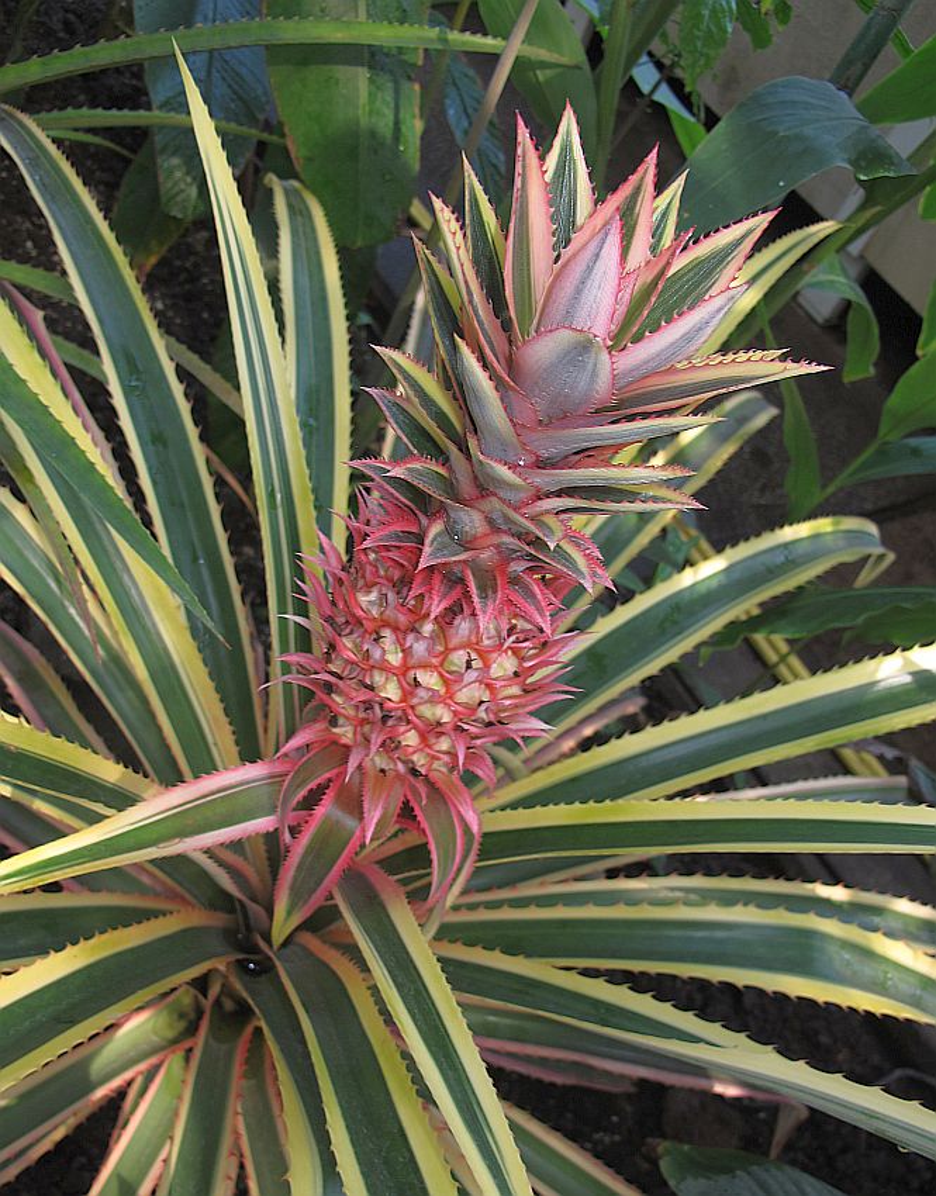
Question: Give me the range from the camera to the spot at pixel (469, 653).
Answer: 0.512 metres

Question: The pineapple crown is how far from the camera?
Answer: 0.444 metres

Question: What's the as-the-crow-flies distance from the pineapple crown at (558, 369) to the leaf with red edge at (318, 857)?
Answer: 0.210 metres

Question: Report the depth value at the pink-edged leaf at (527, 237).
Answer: 0.451 metres

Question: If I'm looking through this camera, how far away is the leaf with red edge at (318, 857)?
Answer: 0.547 metres

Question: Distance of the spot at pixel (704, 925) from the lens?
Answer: 0.579 metres

